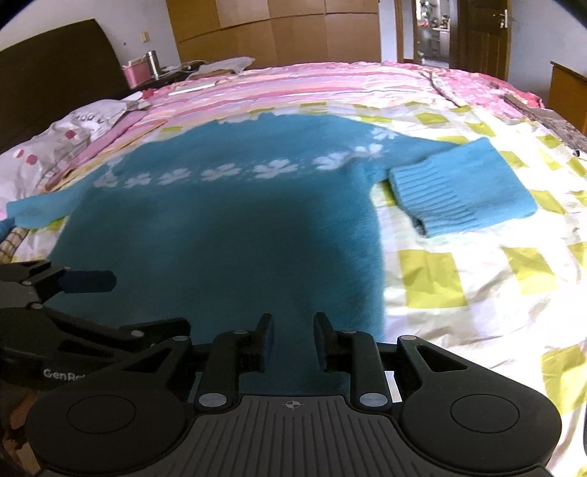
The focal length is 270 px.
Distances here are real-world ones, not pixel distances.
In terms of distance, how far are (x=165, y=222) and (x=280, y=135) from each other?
20.4 cm

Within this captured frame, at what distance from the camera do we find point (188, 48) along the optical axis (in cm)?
169.4

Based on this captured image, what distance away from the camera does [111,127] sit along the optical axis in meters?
0.674

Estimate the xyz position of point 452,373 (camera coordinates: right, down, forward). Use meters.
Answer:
(0.043, 0.033, 0.060)

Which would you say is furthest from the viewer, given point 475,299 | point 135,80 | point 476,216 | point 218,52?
point 218,52

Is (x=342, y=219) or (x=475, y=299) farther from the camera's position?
(x=342, y=219)

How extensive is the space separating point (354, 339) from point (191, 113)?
781 millimetres

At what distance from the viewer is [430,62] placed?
327.4 centimetres

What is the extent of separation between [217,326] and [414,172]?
22.6 centimetres

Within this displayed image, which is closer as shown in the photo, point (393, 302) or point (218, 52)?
point (393, 302)

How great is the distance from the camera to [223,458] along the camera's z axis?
37 millimetres

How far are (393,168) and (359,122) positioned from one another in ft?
0.534

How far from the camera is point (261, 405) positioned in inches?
2.11

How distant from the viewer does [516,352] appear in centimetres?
14.2

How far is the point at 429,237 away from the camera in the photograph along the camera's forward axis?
22.8 centimetres

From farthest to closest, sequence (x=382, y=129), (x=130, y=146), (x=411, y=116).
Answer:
1. (x=130, y=146)
2. (x=411, y=116)
3. (x=382, y=129)

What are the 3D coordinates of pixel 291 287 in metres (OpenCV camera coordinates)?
(-0.002, 0.024, 0.198)

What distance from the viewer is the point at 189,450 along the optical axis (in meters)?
0.038

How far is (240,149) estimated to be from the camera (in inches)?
14.20

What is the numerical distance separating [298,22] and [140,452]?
2.346 meters

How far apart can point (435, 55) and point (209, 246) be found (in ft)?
18.233

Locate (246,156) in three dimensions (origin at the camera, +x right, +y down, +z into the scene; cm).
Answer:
(-6.3, -12.9, 34.4)

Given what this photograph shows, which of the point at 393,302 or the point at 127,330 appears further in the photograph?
the point at 393,302
